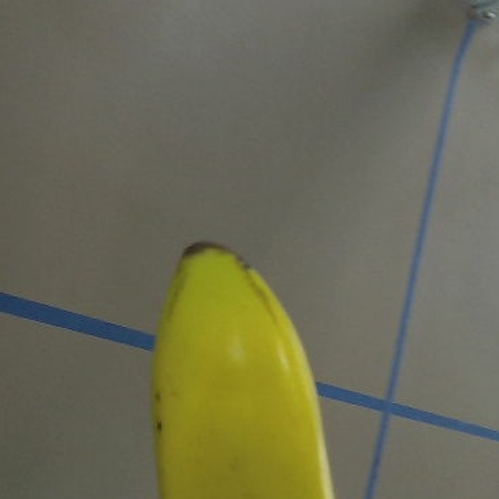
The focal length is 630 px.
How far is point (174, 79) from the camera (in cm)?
38.3
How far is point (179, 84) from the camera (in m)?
0.385
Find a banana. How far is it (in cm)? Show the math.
Location: (248, 495)
Opposite edges: (156, 435), (318, 419)
Apparent size = √((318 - 156)² + (435 - 419)²) = 163 px
Real size ≈ 3.3 cm
Depth = focal length · real size / apparent size = 630 · 3.3 / 163 = 12.8 cm
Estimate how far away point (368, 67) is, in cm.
48.5
